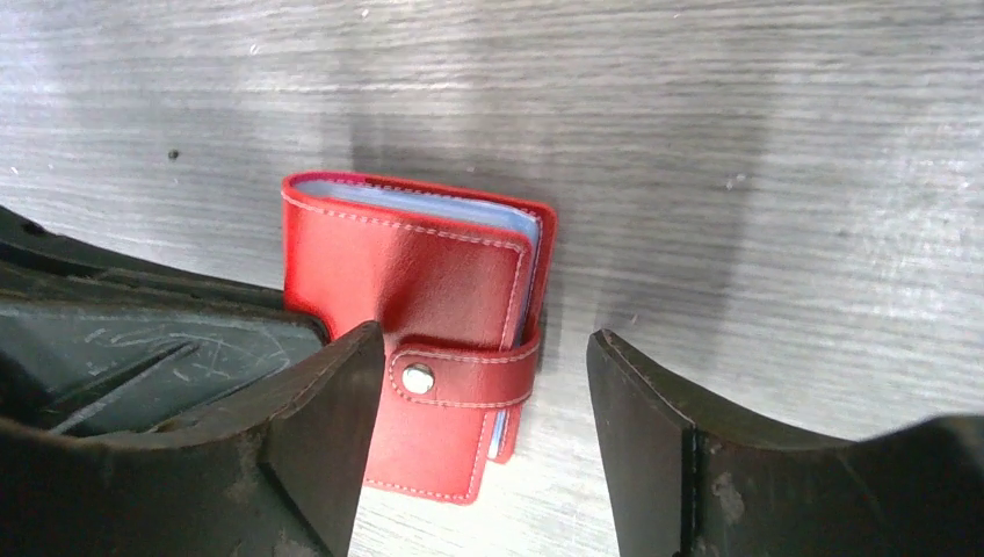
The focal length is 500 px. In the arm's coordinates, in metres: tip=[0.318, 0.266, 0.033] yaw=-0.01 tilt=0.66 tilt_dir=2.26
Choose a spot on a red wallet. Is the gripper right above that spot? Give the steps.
Red wallet: pixel (428, 273)
Where the gripper would land: (484, 336)
Offset right in the image ≈ -0.014 m
Offset up in the image ≈ 0.021 m
Image right, in the arm's axes = (cos(yaw), sin(yaw)) = (cos(-0.01), sin(-0.01)) = (1.000, -0.010)
Image up, in the arm's axes = (-sin(yaw), cos(yaw)) = (0.010, 1.000)
Move = offset right × image right + offset up × image up = -0.014 × (1.000, -0.010) + 0.021 × (0.010, 1.000) = (-0.014, 0.021) m
Goal = tip + move = (0.318, 0.266) + (-0.014, 0.021) = (0.304, 0.287) m
Distance to move = √((-0.014)² + 0.021²) = 0.025 m
Lined up (within 0.02 m)? 0.025 ≥ 0.02, so no
